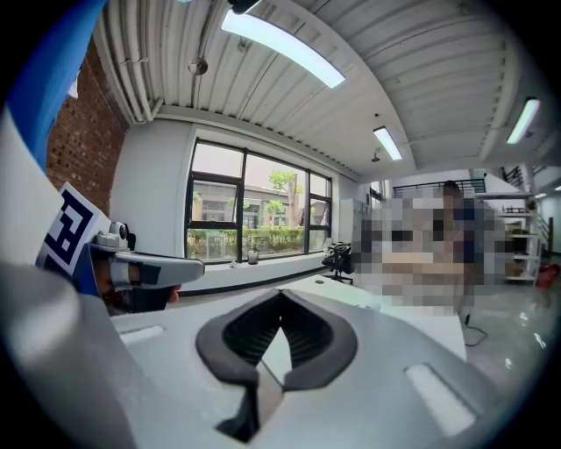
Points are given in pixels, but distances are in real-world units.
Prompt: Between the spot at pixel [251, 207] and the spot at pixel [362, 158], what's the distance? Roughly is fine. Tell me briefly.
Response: ~3.0 metres

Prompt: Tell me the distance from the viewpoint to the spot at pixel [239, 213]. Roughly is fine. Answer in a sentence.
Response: The depth is 2.3 metres.

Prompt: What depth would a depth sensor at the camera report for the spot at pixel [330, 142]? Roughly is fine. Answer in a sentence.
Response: The depth is 2.4 metres.

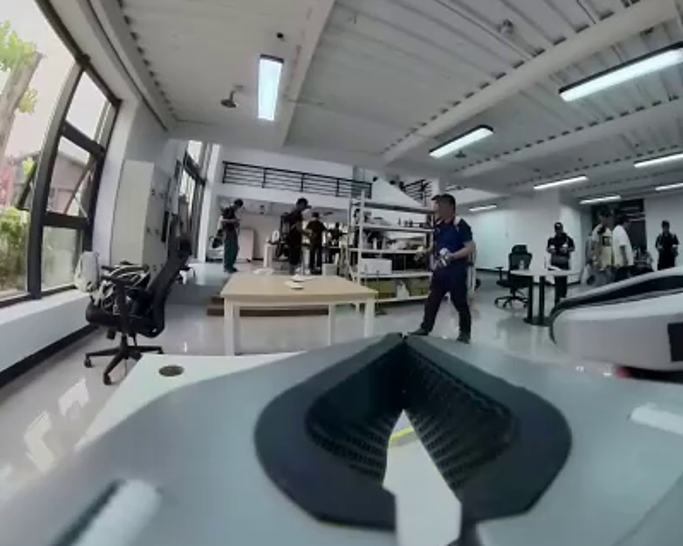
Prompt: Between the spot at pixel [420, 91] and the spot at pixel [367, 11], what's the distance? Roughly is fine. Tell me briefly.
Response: ~1.2 metres

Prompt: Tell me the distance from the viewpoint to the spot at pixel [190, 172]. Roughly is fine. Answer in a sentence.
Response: The depth is 4.9 metres.

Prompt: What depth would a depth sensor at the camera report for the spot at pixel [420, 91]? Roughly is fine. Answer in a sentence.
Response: The depth is 2.3 metres.

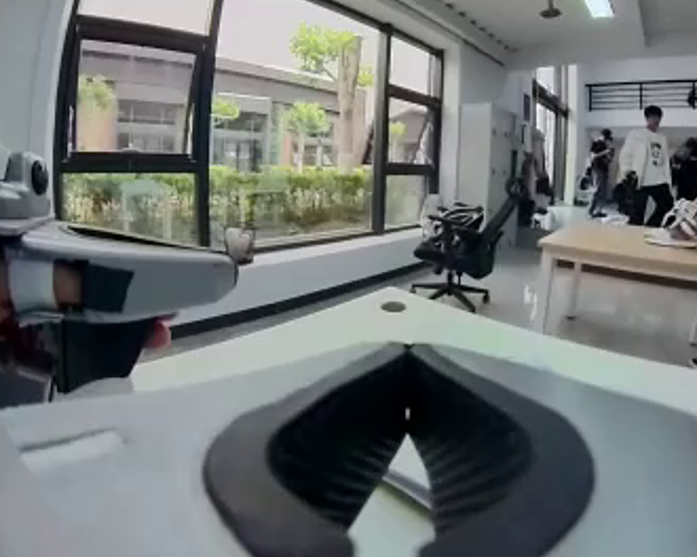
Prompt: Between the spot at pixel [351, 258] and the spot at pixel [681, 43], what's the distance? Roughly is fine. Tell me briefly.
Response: ~4.3 metres

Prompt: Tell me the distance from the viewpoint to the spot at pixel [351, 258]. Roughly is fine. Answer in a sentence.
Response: The depth is 2.8 metres.

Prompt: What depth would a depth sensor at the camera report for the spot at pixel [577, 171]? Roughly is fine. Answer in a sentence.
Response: The depth is 4.4 metres.

